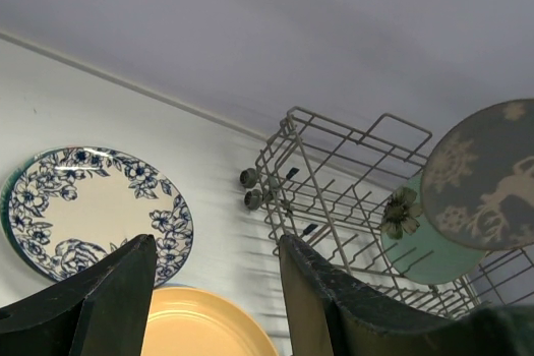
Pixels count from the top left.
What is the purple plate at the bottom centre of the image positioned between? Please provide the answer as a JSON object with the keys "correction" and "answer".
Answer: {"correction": "The plate at the bottom centre is yellow-orange, not purple.", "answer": "It appears between the two dark gripper fingers."}
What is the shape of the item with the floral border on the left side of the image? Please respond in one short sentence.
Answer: The item with the floral border is round.
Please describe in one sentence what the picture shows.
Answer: The picture shows a white surface with a blue floral plate, a yellow-orange plate and a wire rack holding further plates, with two dark gripper fingers in the foreground.
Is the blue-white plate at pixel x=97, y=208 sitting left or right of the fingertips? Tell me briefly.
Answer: Left.
